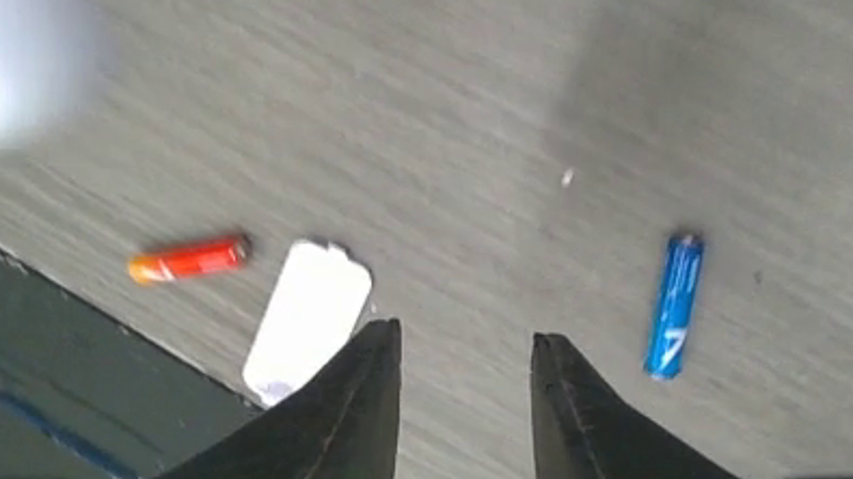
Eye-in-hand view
The along-axis distance from the fingertips to the orange battery at (x=227, y=253) works out to 92 millimetres.
Relative to the jaws, the side-to-side position of the orange battery at (x=227, y=253) is 79 millimetres left.
